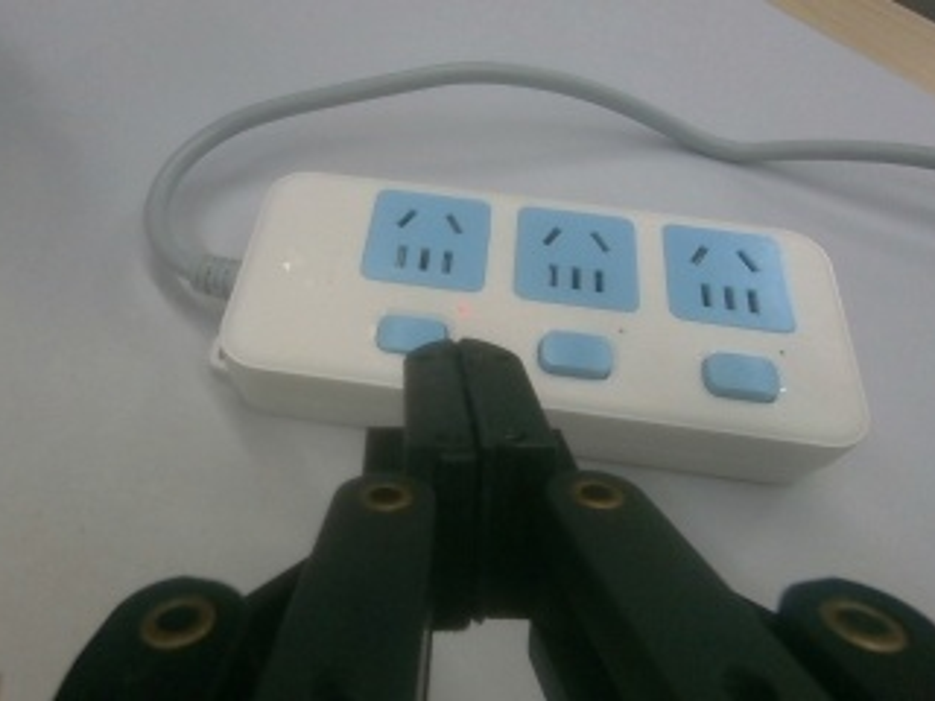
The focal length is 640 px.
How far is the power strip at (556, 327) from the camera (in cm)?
17.0
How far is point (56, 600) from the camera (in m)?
0.158
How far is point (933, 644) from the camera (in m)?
0.053
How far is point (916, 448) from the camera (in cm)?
18.6
